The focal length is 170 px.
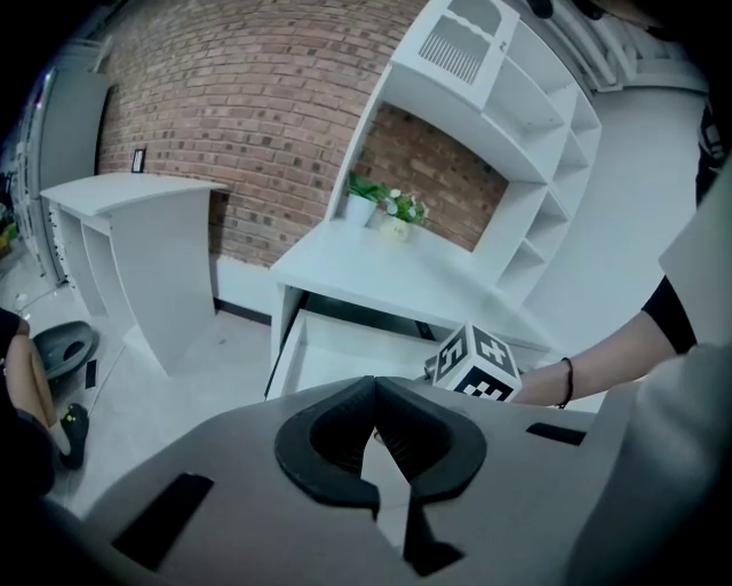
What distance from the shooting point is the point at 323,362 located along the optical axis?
324mm

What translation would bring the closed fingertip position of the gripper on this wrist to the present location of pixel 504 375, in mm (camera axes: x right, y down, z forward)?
(105, 17, 4)

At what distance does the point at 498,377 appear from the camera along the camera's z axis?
116mm

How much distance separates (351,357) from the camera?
0.36m

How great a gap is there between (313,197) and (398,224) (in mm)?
403

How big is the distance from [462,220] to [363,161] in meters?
0.56

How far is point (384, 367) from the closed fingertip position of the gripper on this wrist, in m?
0.29

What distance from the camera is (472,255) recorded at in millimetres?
792

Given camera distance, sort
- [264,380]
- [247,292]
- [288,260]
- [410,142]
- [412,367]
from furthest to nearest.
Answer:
[247,292]
[264,380]
[410,142]
[412,367]
[288,260]

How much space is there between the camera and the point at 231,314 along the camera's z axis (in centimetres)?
93.1

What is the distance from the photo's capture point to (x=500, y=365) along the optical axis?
0.390 ft

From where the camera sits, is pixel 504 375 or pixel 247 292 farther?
pixel 247 292

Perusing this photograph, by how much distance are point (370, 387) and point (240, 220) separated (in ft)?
3.15

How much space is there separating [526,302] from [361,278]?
4.414 feet

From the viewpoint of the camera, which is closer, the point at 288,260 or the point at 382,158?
the point at 288,260

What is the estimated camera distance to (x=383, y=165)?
644 mm

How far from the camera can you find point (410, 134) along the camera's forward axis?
57.3 cm

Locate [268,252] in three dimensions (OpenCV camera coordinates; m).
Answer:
(-0.519, -0.203, 0.799)

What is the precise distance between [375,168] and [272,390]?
816 mm

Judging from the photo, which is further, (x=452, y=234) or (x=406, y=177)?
(x=452, y=234)

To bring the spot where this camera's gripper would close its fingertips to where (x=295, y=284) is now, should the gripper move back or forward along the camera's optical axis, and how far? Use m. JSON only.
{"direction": "forward", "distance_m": 0.075}

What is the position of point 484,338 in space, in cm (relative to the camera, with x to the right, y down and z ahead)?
(11.3, 4.5, 14.9)

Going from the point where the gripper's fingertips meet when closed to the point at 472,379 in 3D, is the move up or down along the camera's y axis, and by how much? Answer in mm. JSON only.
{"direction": "down", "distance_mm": 20}

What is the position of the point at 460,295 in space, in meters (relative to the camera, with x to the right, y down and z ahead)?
(0.196, 0.008, 0.349)

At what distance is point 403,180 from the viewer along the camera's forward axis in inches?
26.83

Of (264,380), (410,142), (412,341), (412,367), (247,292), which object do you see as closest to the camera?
(412,341)

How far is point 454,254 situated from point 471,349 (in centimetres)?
78.1
